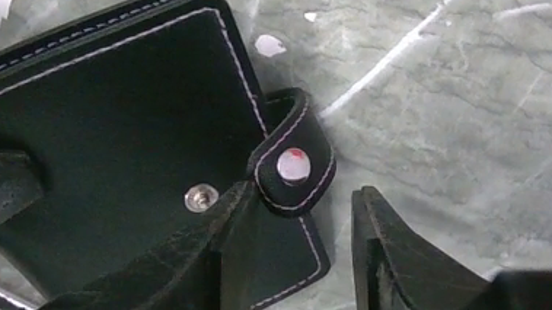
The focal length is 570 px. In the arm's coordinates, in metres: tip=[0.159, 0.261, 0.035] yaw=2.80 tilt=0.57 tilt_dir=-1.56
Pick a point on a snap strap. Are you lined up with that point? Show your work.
Snap strap: pixel (287, 166)
Where the gripper would land: (319, 180)
Gap right in the picture ≈ -0.007 m
Gap up in the picture ≈ 0.005 m
Picture right, in the arm's axes = (cos(yaw), sin(yaw)) = (cos(2.80), sin(2.80)) = (-0.942, 0.335)
Picture up, in the arm's axes = (-sin(yaw), cos(yaw)) = (-0.335, -0.942)
Move = gap right × picture right + gap up × picture up = -0.007 × (-0.942, 0.335) + 0.005 × (-0.335, -0.942) = (0.005, -0.007) m
New position = tip + move = (0.159, 0.261) + (0.005, -0.007) = (0.164, 0.254) m
Distance to move = √(0.005² + (-0.007)²) = 0.009 m
Lined up (within 0.02 m)? 0.009 < 0.02, so yes
